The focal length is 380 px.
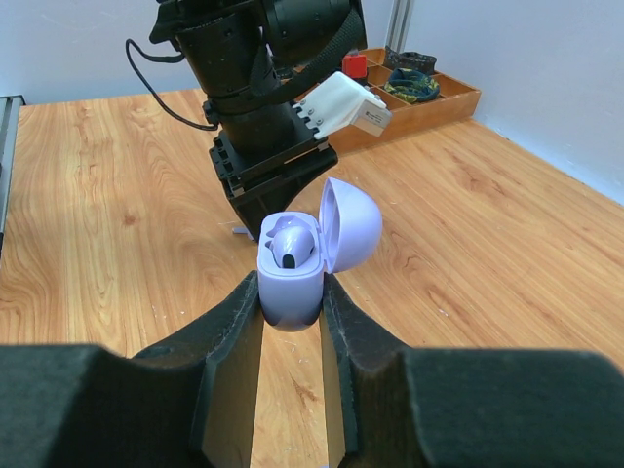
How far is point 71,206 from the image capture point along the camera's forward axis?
1.359ft

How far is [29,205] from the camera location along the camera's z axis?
41.0cm

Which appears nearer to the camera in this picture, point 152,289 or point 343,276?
point 152,289

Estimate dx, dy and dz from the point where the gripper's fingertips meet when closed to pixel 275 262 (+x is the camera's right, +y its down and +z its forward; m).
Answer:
(-0.004, -0.010, -0.036)

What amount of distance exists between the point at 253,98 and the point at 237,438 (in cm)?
23.0

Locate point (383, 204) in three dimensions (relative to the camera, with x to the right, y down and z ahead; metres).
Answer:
(0.091, -0.033, 0.462)

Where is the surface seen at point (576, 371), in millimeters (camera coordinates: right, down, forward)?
(24, 12, 33)

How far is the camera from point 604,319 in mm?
352

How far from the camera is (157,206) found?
426mm

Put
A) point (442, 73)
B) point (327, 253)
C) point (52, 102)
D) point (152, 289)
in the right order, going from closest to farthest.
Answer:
1. point (327, 253)
2. point (152, 289)
3. point (52, 102)
4. point (442, 73)

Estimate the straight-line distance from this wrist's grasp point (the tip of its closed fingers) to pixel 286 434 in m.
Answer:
0.158

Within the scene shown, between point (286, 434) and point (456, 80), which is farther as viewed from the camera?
point (456, 80)

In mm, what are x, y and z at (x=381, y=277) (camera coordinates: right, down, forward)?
(71, 45, 371)

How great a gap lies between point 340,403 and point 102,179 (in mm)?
474

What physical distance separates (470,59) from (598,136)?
263mm

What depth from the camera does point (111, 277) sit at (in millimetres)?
344

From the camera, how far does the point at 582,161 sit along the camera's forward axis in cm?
56.3

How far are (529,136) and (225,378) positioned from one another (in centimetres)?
69.6

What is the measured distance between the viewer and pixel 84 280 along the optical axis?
1.111ft

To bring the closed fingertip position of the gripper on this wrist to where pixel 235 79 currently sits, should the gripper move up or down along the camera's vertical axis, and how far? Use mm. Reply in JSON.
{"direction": "up", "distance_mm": 123}

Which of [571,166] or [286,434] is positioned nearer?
[286,434]

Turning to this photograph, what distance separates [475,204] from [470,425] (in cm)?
49.3

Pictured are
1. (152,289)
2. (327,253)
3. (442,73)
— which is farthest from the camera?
(442,73)

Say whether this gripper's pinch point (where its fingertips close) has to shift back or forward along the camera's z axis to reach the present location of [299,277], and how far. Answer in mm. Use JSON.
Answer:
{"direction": "back", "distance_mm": 41}

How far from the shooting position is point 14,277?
1.099ft

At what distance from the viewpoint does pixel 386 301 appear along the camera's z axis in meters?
0.349

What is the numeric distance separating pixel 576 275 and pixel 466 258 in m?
0.116
